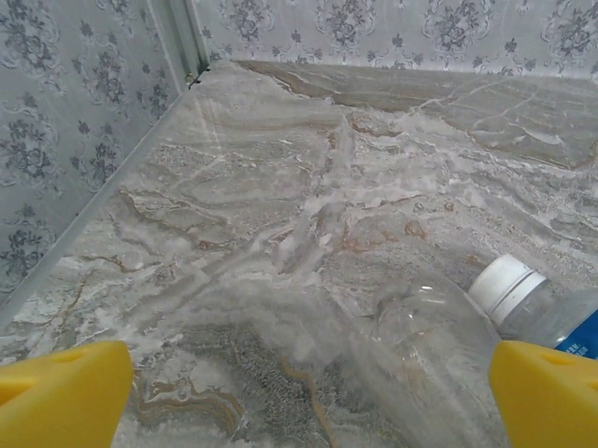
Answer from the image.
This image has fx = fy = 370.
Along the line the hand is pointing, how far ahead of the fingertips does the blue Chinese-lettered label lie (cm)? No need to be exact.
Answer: 4 cm
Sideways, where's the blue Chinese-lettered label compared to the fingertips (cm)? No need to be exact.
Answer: 10 cm to the right
